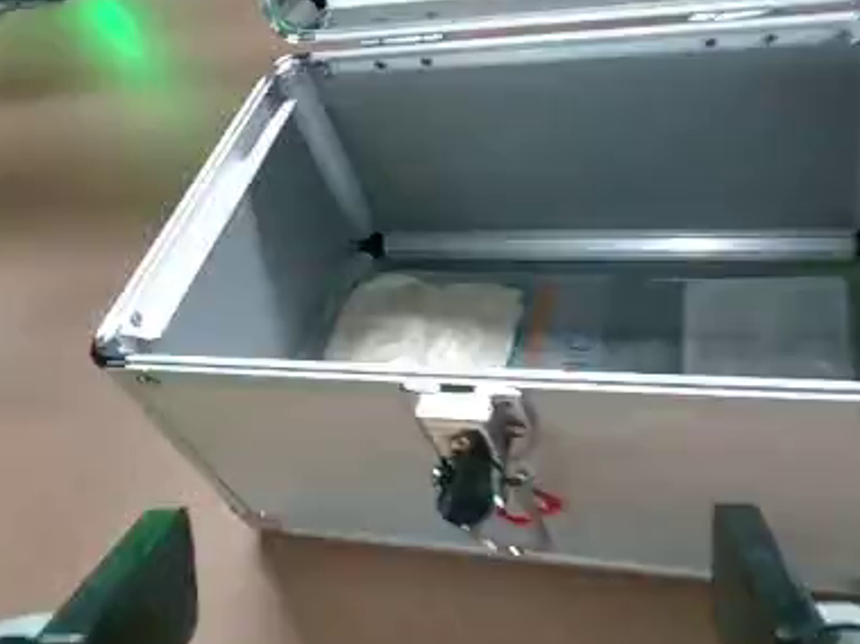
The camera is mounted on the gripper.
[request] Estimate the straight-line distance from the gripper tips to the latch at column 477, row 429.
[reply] 6.8 centimeters
